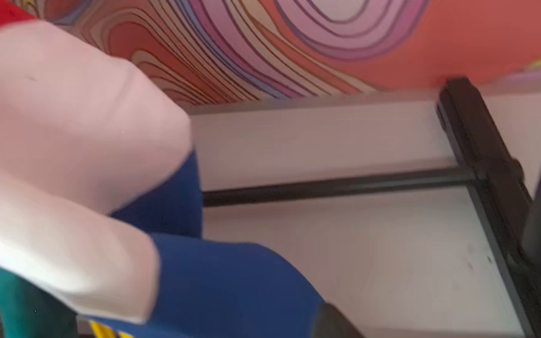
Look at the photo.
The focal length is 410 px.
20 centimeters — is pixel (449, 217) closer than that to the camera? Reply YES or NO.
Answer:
NO
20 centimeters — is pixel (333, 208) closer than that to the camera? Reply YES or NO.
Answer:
NO
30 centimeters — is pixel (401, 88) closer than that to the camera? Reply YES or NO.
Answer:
NO
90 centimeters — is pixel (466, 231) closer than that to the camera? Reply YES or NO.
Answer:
YES
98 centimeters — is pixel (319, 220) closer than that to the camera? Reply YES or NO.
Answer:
YES
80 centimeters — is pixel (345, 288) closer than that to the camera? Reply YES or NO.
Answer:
YES
